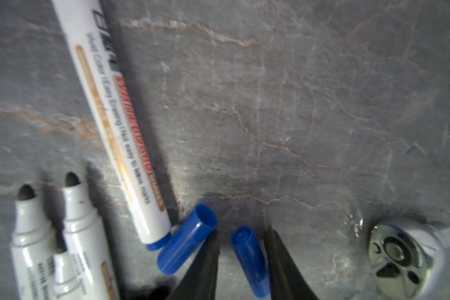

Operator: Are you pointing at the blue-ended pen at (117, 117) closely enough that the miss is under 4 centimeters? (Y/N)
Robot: N
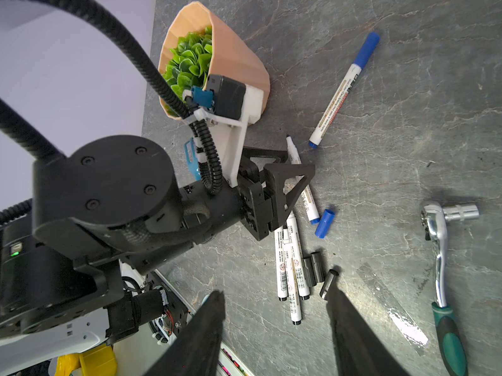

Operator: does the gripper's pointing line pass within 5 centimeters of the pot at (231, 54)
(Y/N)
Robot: N
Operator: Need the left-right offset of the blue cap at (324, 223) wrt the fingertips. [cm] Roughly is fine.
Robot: 6 centimeters right
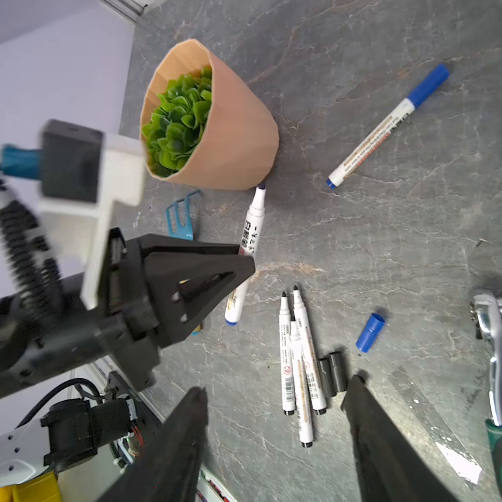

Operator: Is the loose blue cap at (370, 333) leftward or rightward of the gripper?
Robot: right
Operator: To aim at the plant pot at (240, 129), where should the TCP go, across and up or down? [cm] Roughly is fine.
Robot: 3 centimeters left, 5 centimeters up
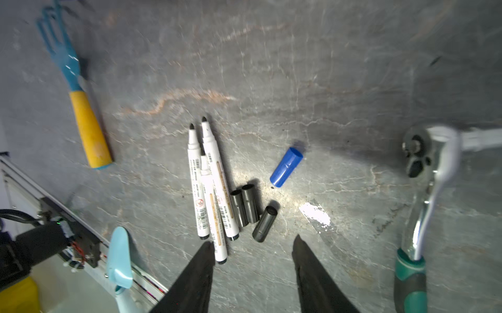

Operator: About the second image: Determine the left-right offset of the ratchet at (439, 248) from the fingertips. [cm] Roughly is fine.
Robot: 15 centimeters right
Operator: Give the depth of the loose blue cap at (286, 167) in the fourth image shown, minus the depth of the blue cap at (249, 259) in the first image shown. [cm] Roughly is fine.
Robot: 6 centimeters
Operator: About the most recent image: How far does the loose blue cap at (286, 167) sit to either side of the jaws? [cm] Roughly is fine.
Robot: 3 centimeters right
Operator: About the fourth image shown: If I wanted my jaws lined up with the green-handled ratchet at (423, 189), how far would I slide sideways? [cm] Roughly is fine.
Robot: 11 centimeters right
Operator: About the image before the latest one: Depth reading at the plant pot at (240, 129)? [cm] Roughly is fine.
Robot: approx. 29 centimeters
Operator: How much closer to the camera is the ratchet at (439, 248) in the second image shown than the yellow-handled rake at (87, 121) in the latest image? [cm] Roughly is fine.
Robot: 5 centimeters
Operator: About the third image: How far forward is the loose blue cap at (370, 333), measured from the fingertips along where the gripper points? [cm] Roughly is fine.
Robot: approx. 14 centimeters
